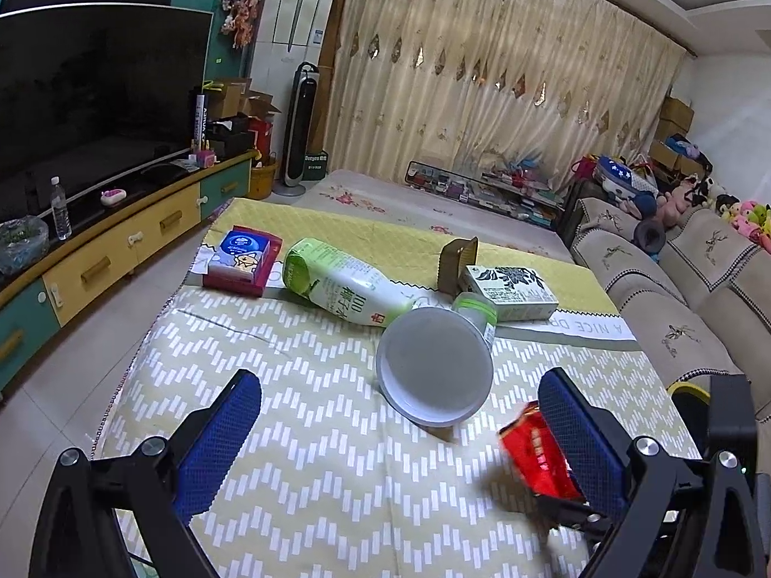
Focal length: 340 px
<question>What's the camera depth reading for the red wrapper at (x=527, y=439)?</question>
<answer>Its depth is about 20.8cm.</answer>
<question>Which has the lower depth value, the white paper cup at (x=434, y=366) or the box at (x=517, y=291)?</question>
<answer>Should be the white paper cup.</answer>
<question>How wide is the white paper cup at (x=434, y=366) where the fingers would close on it?</question>
<answer>9.5cm</answer>
